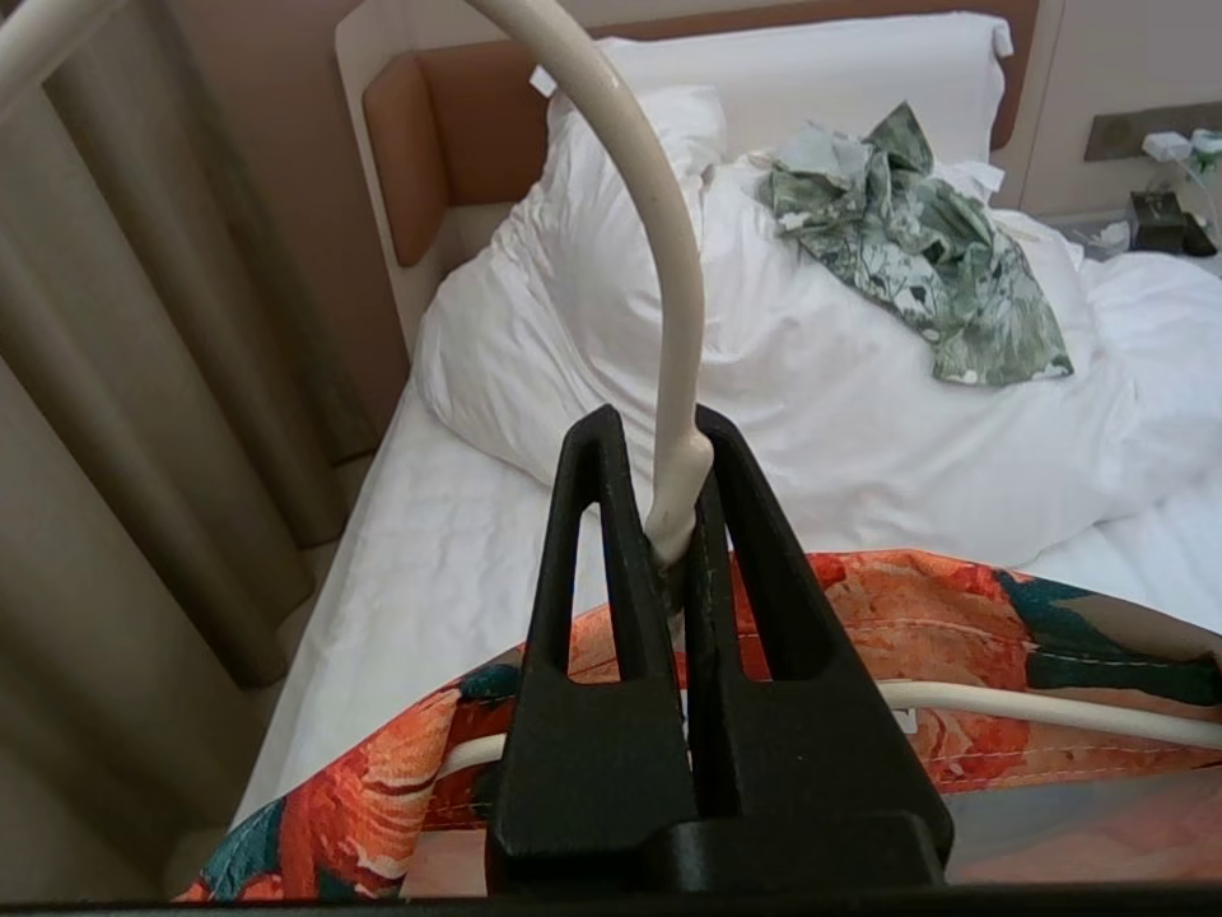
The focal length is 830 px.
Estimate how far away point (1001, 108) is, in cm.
167.1
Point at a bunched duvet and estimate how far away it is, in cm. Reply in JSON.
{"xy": [780, 383], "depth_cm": 92.3}
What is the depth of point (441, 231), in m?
1.62
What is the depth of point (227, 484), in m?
1.65
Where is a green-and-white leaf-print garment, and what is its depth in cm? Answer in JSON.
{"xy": [906, 241], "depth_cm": 90.3}
